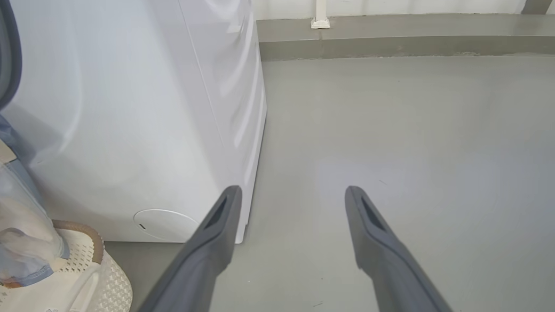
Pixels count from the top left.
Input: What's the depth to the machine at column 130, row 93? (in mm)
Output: It's 230 mm away.
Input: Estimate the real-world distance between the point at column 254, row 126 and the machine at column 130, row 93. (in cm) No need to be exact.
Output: Close to 30 cm.
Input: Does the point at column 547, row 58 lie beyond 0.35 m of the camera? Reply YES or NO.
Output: YES
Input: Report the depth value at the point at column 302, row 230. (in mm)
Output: Around 452 mm.
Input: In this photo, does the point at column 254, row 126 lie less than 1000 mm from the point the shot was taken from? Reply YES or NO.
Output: YES
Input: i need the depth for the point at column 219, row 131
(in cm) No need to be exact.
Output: 31 cm.
